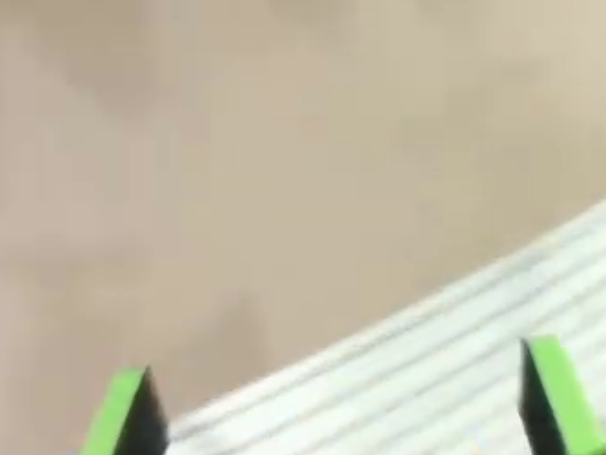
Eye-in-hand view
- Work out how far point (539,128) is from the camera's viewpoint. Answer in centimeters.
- 49.5 cm.
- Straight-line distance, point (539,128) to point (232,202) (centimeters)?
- About 25.0 cm, straight-line.
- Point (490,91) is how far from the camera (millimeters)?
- I'd estimate 485 mm.
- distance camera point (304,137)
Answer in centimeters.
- 44.5 cm from the camera.
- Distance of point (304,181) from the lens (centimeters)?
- Somewhere near 44.4 cm.
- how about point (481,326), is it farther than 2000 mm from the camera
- No
